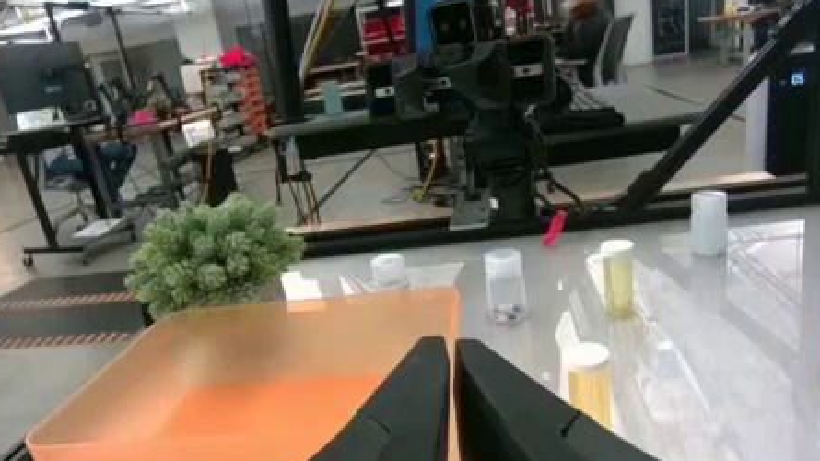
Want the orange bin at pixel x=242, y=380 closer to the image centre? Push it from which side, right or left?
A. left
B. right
A
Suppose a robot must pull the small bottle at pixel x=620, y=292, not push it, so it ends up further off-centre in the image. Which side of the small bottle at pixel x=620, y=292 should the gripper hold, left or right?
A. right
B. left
A
